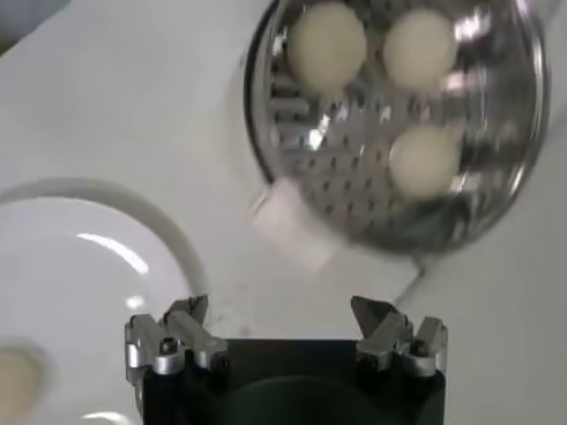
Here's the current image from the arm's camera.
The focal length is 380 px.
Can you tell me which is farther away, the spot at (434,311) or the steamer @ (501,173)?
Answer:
spot at (434,311)
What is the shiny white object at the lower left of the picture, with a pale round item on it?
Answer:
A white plate
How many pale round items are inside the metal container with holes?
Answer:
Three
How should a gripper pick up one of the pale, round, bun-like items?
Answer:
Gently, with a light squeeze
